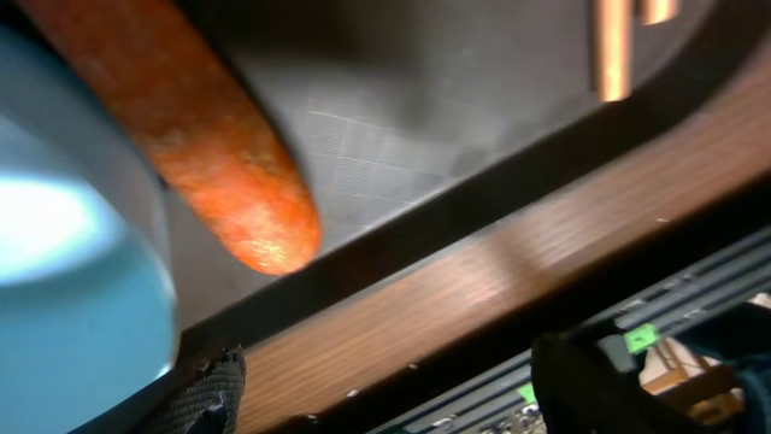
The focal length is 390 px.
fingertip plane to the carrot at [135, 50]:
0.7 centimetres
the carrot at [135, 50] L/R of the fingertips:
left
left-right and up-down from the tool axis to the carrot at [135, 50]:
left by 4.5 centimetres, then up by 6.8 centimetres
